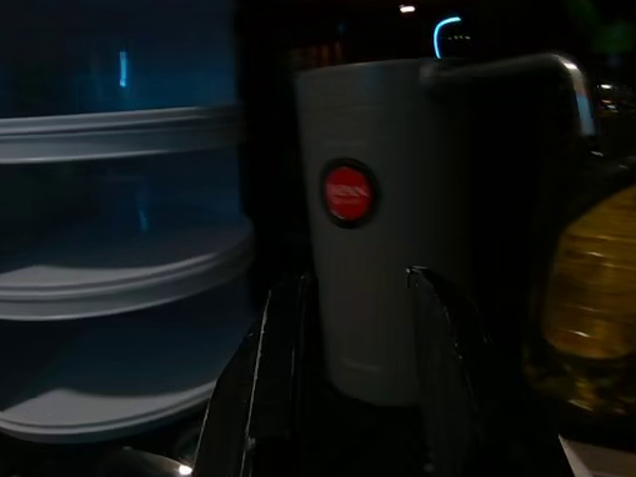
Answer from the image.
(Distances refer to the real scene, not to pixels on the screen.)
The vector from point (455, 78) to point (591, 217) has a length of 15 centimeters.
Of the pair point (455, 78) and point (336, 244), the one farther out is point (336, 244).
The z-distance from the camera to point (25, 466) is 33 centimeters.
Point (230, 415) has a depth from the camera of 7 centimeters.
